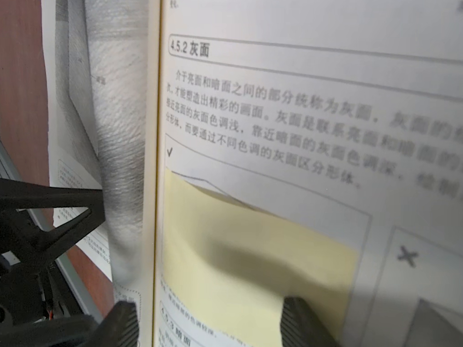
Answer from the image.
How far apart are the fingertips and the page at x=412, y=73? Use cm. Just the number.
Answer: 8.3
